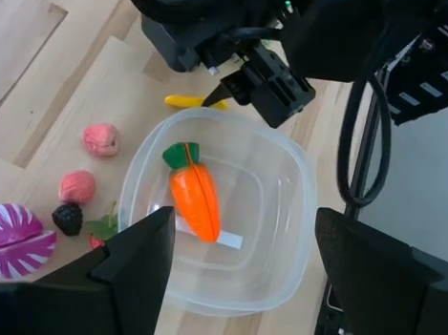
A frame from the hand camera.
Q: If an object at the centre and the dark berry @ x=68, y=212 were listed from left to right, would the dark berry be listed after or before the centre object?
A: before
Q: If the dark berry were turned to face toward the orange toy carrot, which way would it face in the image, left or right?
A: right
